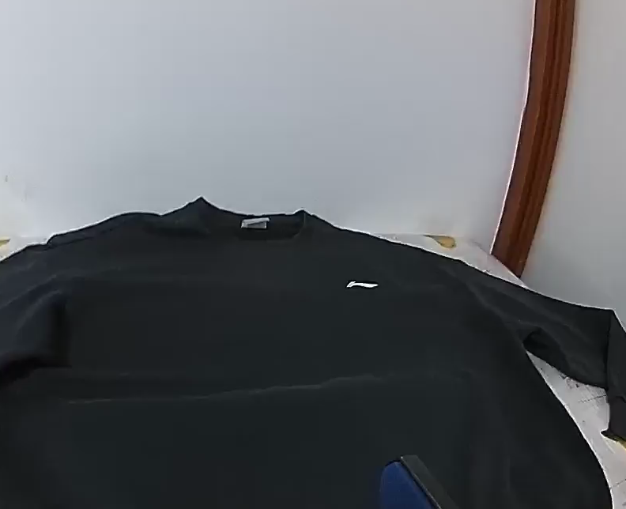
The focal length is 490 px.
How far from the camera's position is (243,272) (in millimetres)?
595

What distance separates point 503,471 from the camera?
364mm

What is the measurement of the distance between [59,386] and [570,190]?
0.858m

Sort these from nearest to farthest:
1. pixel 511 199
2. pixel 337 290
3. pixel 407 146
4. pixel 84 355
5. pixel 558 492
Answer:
pixel 558 492, pixel 84 355, pixel 337 290, pixel 407 146, pixel 511 199

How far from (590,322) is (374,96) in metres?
0.465

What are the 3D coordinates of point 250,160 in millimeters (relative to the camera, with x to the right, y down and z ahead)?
(-86, -137, 699)

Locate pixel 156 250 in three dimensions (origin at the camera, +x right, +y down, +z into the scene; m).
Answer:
(-0.198, -0.006, 0.597)

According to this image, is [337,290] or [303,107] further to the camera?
[303,107]

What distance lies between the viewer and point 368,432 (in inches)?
14.79

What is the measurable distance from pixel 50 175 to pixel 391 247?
507mm

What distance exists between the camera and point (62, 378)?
37.0 centimetres

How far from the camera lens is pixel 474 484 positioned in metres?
0.347

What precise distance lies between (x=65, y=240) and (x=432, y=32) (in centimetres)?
64.1

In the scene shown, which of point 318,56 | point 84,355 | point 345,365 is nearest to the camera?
point 84,355

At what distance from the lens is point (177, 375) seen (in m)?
0.402

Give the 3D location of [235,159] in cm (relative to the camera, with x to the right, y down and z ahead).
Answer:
(-10.7, -13.8, 68.9)

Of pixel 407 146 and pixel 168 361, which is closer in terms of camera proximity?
pixel 168 361

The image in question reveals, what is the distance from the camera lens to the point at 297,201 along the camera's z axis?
2.474 ft

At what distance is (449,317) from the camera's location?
1.856ft

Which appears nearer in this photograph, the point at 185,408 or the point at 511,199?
the point at 185,408

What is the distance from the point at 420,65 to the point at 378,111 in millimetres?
110

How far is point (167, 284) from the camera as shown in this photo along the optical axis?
20.60 inches

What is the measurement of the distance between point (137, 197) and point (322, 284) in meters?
0.289
